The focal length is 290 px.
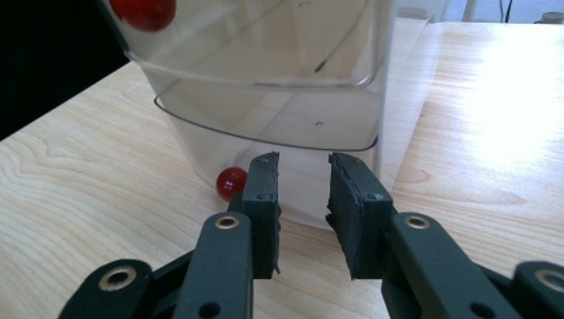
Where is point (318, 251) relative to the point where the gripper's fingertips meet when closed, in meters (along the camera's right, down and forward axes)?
(0.012, 0.047, 0.053)

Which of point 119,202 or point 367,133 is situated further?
point 119,202

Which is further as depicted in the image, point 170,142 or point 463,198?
point 170,142

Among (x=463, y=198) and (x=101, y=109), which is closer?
(x=463, y=198)

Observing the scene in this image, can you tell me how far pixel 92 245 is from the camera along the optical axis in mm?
198

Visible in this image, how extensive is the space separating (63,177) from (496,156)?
345 millimetres

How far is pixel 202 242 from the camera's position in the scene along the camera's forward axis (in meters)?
0.061

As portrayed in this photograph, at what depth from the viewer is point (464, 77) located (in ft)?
0.836

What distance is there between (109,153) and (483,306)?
297mm

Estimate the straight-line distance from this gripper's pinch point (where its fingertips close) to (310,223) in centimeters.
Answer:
7.4

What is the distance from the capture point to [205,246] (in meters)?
0.060

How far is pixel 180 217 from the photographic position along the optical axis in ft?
0.661

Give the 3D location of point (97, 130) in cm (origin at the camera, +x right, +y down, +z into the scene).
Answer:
(-19.4, -3.0, 30.3)

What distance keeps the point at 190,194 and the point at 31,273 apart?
0.372ft

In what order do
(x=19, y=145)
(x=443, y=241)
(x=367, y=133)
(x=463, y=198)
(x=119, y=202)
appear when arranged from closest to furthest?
(x=443, y=241) → (x=367, y=133) → (x=463, y=198) → (x=119, y=202) → (x=19, y=145)

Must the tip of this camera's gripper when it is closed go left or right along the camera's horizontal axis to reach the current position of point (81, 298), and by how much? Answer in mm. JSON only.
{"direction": "left", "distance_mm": 44}

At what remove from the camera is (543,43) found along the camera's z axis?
0.270m

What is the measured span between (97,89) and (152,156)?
0.194 m

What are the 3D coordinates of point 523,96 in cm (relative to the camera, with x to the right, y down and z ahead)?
(18.9, -4.9, 22.4)

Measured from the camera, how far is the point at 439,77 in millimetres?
260

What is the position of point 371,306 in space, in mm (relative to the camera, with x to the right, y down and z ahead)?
(44, 72, 141)

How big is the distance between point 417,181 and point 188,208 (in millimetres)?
157

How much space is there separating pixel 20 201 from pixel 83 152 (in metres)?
0.062

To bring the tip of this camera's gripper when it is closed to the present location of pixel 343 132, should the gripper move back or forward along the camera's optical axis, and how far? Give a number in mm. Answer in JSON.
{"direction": "forward", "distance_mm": 24}

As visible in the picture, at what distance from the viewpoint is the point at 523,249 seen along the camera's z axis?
147mm

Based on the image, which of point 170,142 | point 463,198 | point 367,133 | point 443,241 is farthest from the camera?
point 170,142

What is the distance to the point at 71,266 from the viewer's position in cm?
18.9
